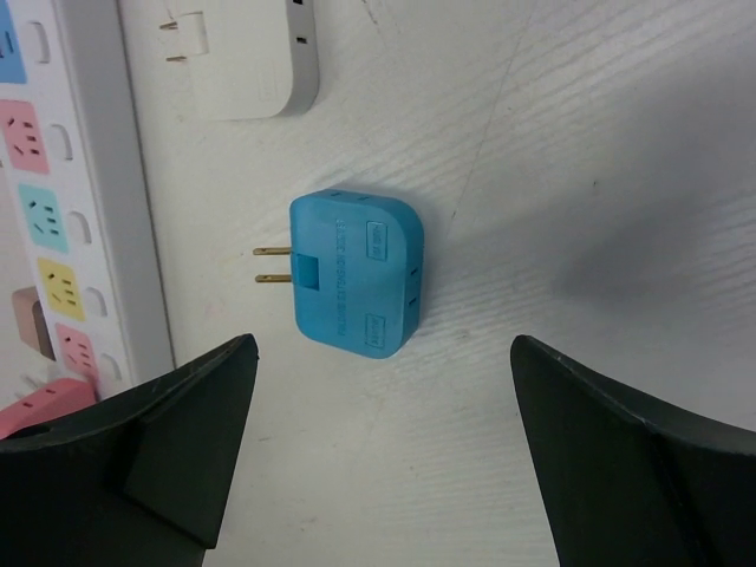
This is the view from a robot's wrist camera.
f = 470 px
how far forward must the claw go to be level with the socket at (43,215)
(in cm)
11 centimetres
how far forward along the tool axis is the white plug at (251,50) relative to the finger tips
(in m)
0.10 metres
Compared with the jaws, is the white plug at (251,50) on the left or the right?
Left
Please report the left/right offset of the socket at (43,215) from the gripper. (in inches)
Left: 7 inches
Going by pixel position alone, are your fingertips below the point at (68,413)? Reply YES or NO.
NO
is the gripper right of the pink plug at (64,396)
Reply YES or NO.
YES
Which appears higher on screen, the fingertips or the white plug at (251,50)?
The white plug at (251,50)
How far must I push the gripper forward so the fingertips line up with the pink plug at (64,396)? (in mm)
47 millimetres
